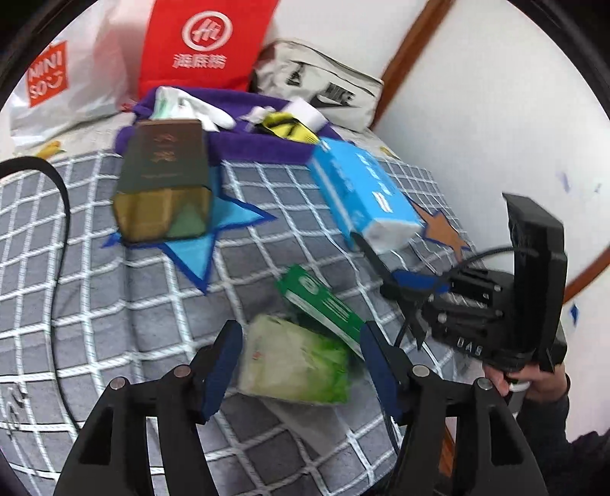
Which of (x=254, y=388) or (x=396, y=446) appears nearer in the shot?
(x=254, y=388)

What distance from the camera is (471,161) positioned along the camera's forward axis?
0.494 m

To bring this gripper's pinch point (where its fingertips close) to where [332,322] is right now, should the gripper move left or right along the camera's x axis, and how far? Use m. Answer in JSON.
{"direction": "right", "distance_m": 0.024}

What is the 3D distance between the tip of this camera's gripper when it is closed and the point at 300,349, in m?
0.023

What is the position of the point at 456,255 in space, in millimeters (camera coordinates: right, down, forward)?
(279, -18, 353)

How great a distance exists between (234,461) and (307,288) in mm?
145

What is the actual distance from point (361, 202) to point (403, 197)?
0.078 m

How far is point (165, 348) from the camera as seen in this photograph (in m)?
0.134

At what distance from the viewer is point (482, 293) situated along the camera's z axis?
0.169m

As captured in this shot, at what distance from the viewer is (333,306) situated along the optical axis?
19.0 cm

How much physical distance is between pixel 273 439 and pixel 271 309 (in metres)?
0.100

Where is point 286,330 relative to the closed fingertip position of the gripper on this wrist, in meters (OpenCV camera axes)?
(-0.009, 0.008, 0.019)

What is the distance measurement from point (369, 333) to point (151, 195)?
160 mm

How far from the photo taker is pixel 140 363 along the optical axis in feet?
0.391

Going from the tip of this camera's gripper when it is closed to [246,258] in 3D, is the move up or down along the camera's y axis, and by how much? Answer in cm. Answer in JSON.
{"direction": "up", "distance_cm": 4.1}

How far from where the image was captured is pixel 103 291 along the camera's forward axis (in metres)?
0.131

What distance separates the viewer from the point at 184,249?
0.602 ft

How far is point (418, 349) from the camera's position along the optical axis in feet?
0.659

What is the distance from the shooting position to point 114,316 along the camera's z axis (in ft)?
0.412

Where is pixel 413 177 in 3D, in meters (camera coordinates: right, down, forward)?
(0.258, -0.201, 0.469)

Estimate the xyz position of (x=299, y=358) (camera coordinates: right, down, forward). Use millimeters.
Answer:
(-1, 58, 139)

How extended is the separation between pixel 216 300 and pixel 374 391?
0.152m

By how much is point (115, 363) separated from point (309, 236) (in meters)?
0.211

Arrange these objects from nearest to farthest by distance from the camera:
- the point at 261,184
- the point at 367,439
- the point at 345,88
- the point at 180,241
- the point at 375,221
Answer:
the point at 367,439 < the point at 180,241 < the point at 375,221 < the point at 261,184 < the point at 345,88

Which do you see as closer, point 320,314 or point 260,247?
point 320,314

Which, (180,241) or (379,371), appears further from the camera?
(180,241)

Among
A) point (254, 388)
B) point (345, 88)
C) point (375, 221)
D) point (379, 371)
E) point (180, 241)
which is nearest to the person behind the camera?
point (379, 371)
